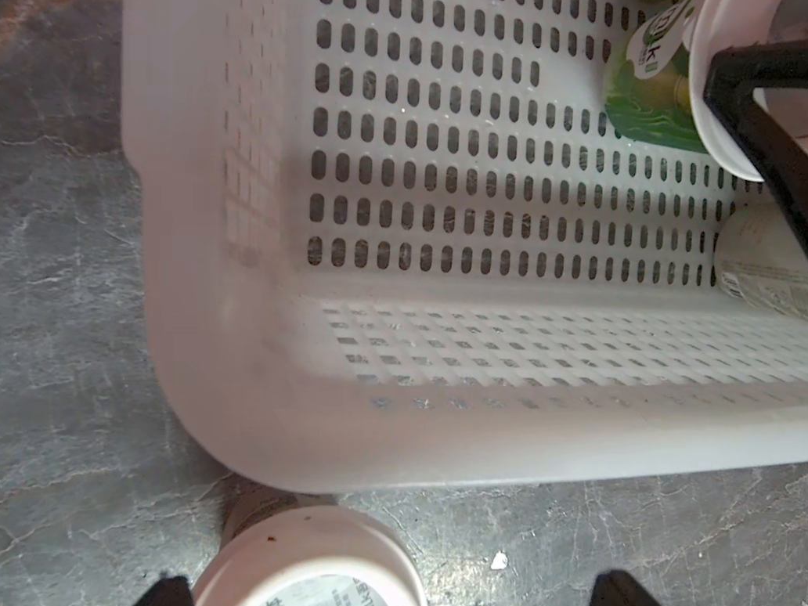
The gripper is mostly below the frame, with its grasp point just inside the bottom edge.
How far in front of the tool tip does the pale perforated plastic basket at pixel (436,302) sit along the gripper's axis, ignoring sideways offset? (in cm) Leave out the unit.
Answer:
14
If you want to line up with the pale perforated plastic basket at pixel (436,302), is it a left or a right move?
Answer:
right
